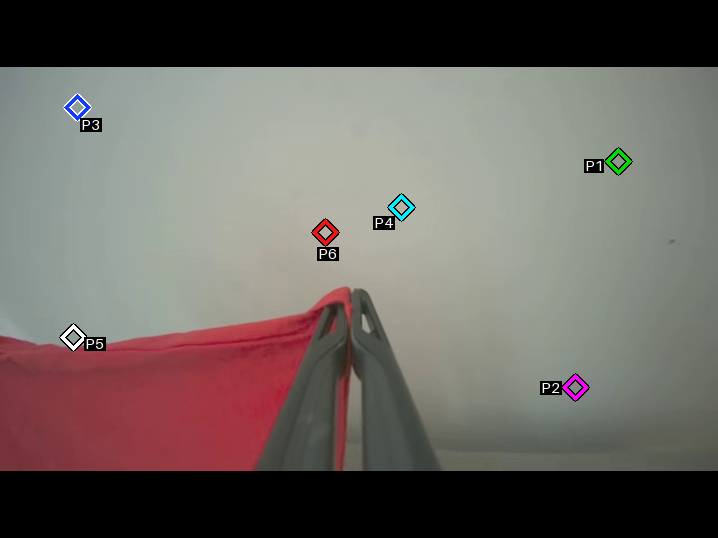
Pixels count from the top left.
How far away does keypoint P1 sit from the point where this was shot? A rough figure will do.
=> 25 cm
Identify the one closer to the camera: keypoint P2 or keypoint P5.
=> Keypoint P2
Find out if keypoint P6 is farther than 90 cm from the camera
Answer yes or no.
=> No
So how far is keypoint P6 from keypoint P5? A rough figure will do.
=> 76 cm
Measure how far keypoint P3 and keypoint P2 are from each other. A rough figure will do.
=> 83 cm
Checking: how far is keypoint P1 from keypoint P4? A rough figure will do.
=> 21 cm
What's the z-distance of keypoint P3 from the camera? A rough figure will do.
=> 39 cm
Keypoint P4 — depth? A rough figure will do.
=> 32 cm
